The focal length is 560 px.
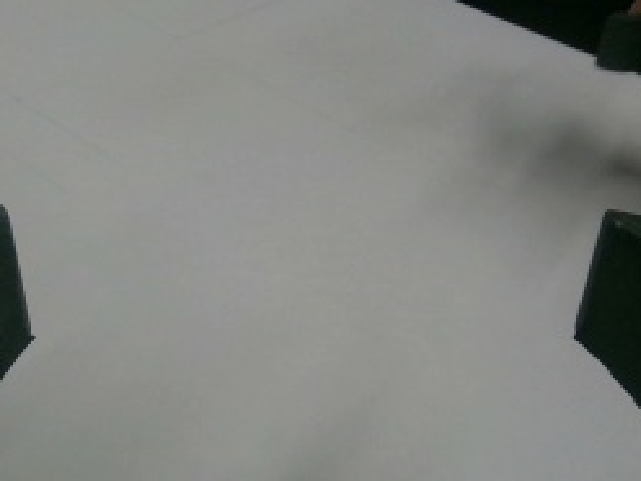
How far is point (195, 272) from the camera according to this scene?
0.733 feet

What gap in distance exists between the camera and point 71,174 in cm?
24.7

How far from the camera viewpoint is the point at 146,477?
16.0cm

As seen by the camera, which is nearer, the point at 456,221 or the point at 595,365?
the point at 595,365

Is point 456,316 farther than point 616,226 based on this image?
Yes

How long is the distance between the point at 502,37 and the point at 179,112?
333mm

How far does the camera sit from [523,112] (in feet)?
1.345

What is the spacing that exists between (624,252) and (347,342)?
14.3 cm

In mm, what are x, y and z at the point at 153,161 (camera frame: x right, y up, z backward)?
(-81, 38, -268)

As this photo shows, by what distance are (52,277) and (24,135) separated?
93 millimetres

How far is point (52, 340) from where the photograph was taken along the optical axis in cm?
18.5

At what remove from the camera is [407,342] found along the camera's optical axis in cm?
22.6

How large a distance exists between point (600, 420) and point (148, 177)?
0.709 feet

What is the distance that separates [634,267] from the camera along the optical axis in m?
0.082

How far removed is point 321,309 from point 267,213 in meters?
0.058

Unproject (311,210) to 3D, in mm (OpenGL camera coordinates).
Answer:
(-5, 14, -271)

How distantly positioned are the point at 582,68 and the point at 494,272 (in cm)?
31.1

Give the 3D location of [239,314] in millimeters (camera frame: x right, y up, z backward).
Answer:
(-32, -29, -214)

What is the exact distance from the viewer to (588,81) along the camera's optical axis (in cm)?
47.9

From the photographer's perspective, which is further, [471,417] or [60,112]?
[60,112]

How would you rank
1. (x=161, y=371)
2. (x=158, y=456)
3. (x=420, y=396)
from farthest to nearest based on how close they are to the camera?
(x=420, y=396)
(x=161, y=371)
(x=158, y=456)

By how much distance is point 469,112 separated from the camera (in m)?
0.390

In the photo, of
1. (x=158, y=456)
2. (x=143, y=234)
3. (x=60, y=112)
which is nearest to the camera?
(x=158, y=456)
